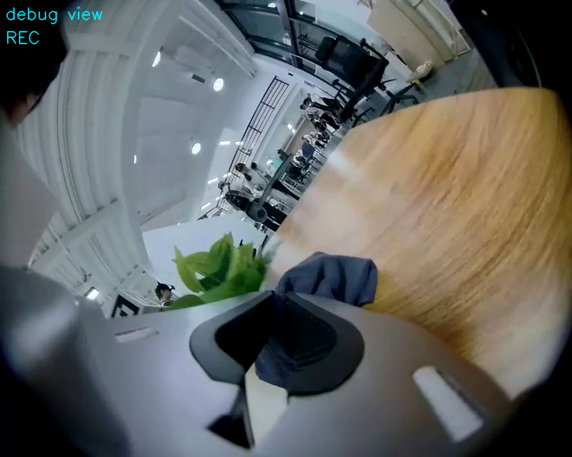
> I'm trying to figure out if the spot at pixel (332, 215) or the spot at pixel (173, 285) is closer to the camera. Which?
Pretty sure it's the spot at pixel (332, 215).
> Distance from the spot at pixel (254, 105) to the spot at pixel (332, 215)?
I get 7.1 m.
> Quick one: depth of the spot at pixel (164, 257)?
The camera is 2.6 m from the spot at pixel (164, 257).
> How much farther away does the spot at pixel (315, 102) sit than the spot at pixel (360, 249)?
About 1.8 m further away.
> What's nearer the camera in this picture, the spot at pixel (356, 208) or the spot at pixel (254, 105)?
The closer one is the spot at pixel (356, 208).
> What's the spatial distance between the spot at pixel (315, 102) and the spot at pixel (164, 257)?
Approximately 4.7 m.
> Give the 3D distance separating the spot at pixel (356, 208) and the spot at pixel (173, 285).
approx 3.4 m
